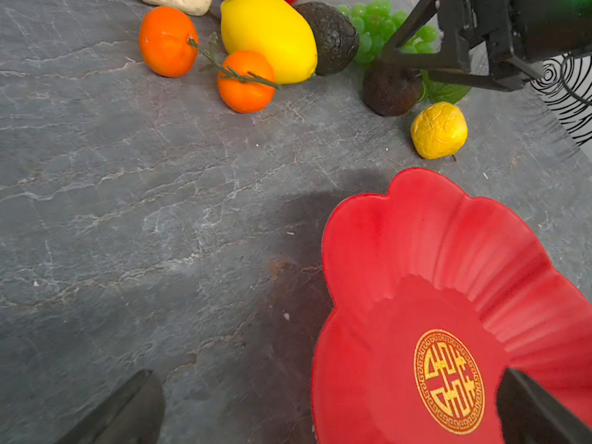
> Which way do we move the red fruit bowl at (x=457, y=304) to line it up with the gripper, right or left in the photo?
left
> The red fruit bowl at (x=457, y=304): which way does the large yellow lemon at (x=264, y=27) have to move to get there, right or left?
right
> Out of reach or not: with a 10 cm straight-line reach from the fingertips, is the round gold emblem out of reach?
yes
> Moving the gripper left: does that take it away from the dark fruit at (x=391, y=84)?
yes
